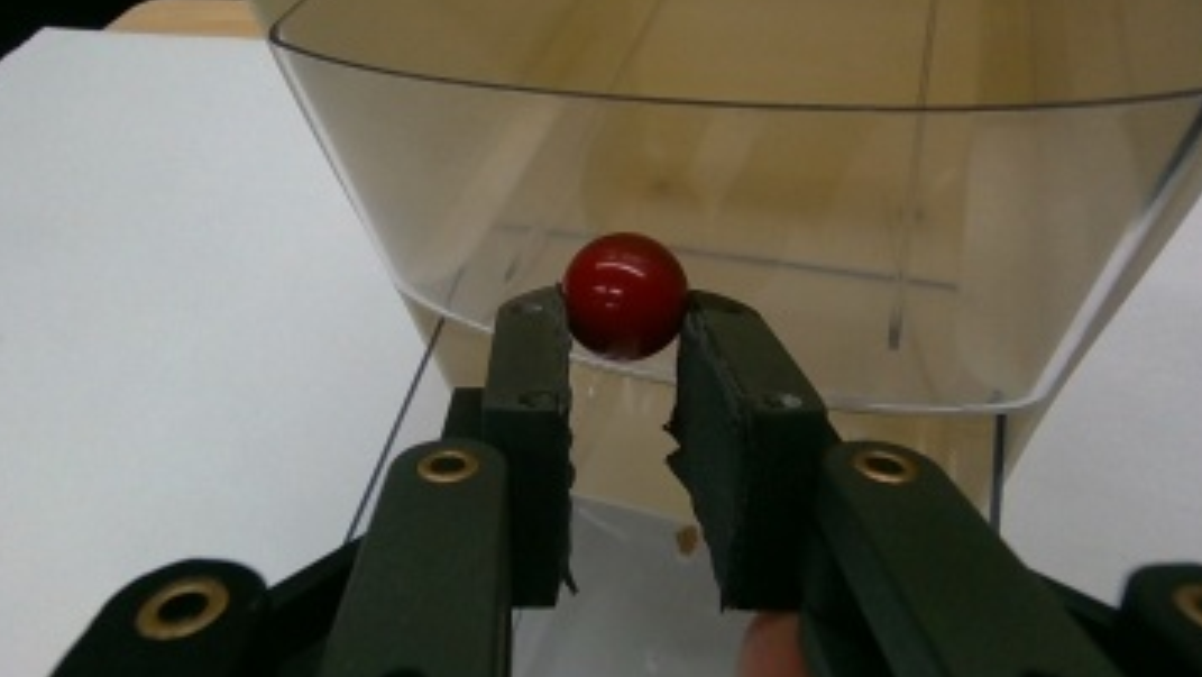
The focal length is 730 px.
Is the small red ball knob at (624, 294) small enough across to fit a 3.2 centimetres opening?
yes
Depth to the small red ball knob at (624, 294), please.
Somewhere near 9.9 centimetres.
